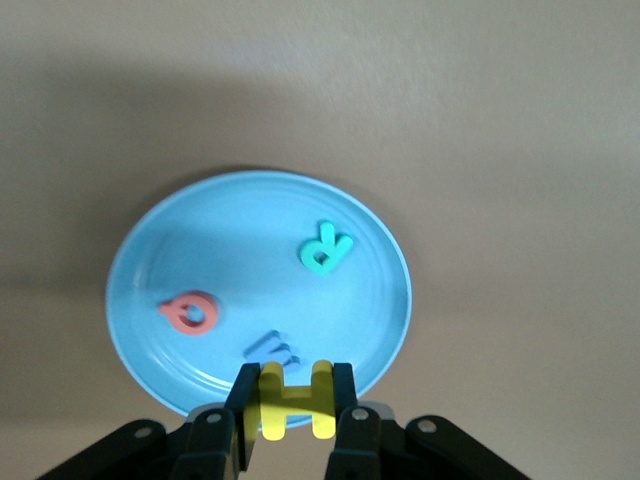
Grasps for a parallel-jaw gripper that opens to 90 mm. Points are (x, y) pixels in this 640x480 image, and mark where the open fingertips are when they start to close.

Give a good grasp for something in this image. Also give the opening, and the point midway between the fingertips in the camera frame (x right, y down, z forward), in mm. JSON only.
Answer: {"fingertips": [[176, 279], [203, 341]], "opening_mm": 52, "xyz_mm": [-90, 48, 266]}

